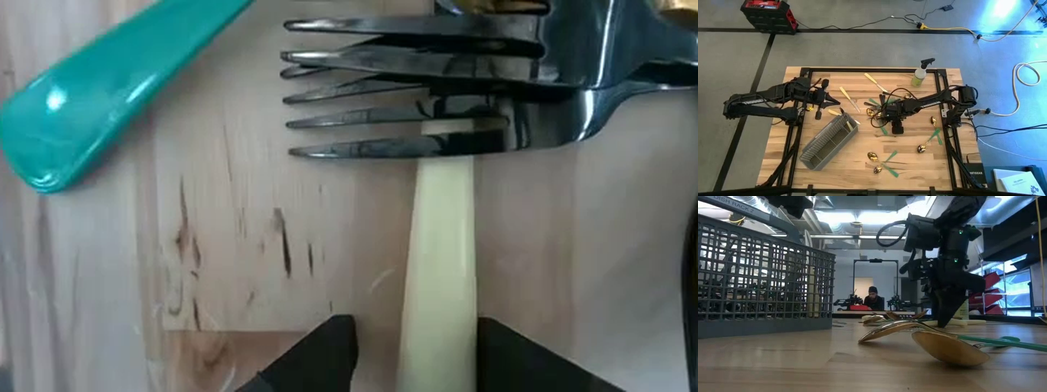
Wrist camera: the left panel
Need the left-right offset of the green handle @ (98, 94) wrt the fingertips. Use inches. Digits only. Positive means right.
-2.5
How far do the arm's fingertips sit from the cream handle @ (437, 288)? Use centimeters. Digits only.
2.1
